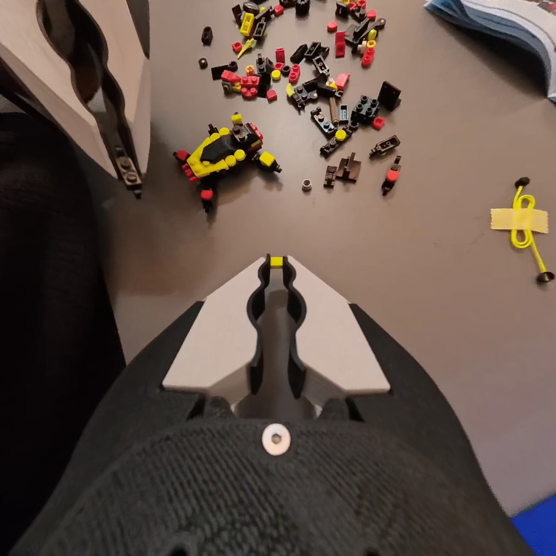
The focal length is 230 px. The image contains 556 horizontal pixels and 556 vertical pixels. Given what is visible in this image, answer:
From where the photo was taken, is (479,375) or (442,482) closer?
(442,482)

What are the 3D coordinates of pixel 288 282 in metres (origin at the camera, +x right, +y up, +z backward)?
(0.006, -0.002, -0.125)

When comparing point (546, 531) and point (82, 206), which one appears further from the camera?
point (82, 206)

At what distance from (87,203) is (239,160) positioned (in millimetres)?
125

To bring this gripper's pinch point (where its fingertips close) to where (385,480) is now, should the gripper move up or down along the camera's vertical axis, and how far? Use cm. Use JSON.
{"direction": "down", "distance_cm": 5.3}

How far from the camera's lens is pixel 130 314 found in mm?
181

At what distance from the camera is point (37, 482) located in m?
0.15

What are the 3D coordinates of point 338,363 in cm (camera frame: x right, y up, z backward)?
(1.8, -2.6, -7.0)

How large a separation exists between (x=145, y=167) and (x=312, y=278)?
0.12 m

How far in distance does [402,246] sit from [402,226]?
1.5 centimetres

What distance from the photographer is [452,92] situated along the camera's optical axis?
0.18 metres

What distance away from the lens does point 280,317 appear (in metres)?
0.17

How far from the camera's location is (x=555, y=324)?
0.480ft

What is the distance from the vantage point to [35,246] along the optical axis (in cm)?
14.7

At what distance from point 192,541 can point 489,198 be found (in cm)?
23.1

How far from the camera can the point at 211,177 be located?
18.7 centimetres

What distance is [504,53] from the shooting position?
0.610 feet

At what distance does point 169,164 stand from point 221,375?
0.662 feet

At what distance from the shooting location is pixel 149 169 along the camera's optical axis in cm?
20.4

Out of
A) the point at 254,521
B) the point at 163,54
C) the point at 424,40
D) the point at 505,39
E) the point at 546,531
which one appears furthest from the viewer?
the point at 163,54

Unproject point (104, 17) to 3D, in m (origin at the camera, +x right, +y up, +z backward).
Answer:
(-0.090, 0.135, -0.120)

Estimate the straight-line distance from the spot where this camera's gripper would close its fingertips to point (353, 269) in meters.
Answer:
0.06

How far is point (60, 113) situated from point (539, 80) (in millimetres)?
320

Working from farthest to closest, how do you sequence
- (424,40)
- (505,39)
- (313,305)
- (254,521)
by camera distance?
(424,40)
(505,39)
(313,305)
(254,521)

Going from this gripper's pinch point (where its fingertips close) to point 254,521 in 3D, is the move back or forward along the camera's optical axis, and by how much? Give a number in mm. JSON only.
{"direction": "back", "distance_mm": 113}

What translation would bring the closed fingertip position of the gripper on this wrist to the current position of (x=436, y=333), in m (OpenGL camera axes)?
(0.104, -0.051, -0.001)

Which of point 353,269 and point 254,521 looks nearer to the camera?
point 254,521
